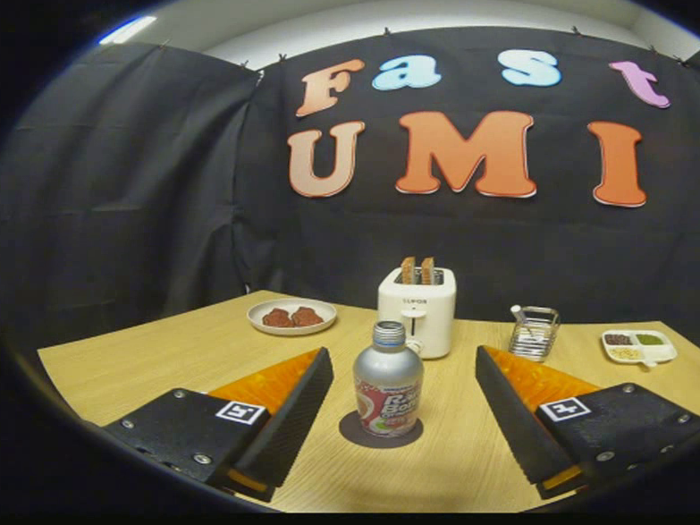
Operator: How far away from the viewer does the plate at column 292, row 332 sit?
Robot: 61.6 cm.
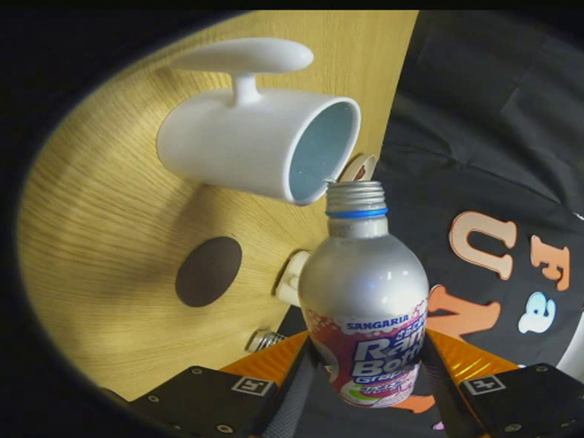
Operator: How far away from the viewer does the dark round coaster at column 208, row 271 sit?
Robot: 26.6 cm.
